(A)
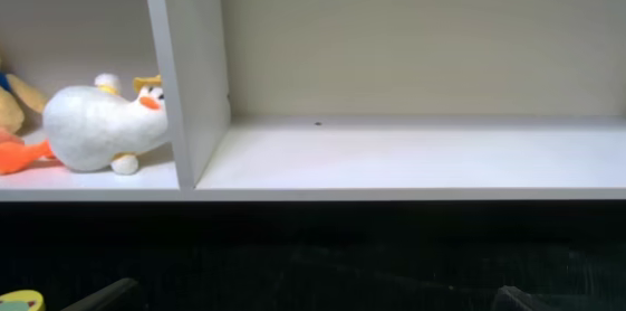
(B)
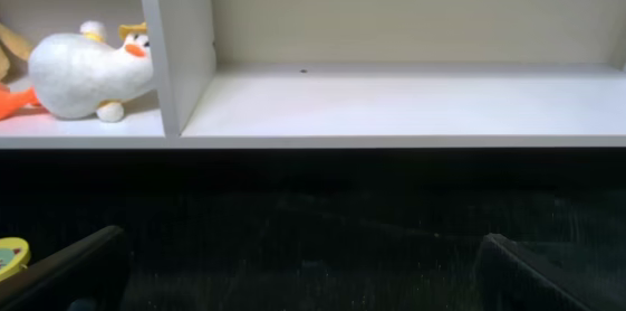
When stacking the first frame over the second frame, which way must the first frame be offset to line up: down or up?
up

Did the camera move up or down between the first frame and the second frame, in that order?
down

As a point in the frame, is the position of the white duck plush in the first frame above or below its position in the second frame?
below

